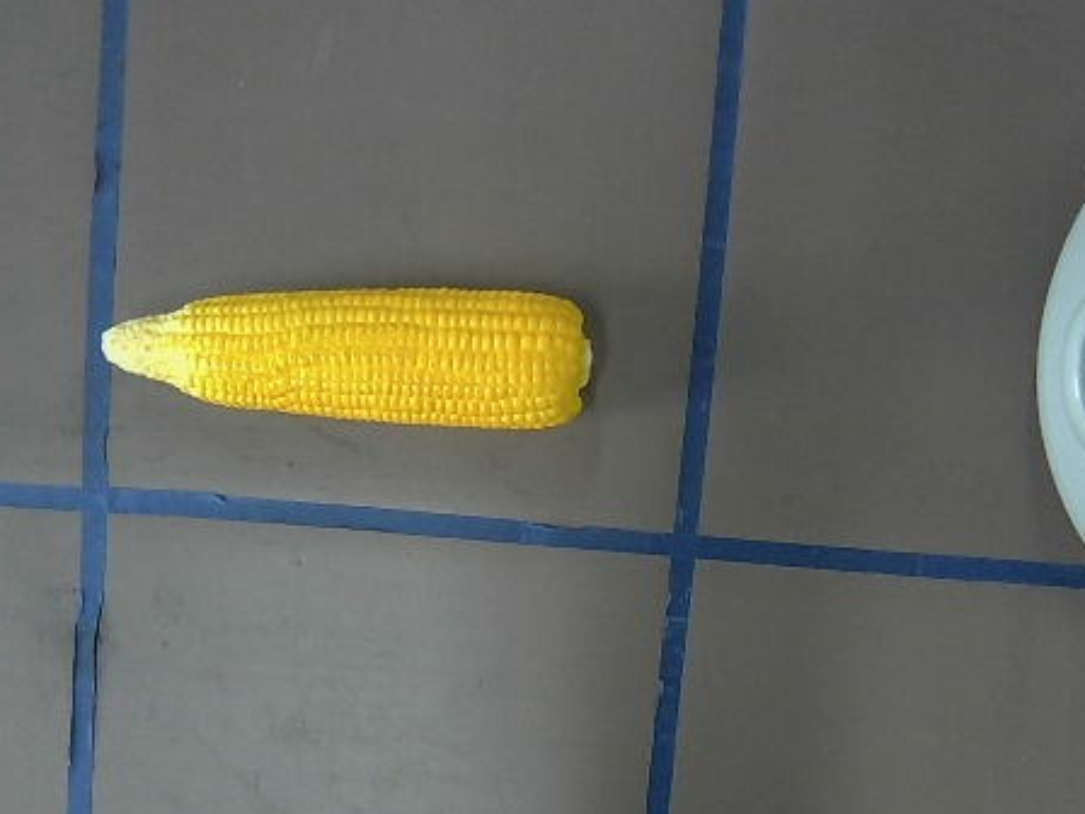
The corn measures 46 mm across.
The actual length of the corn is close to 182 mm.
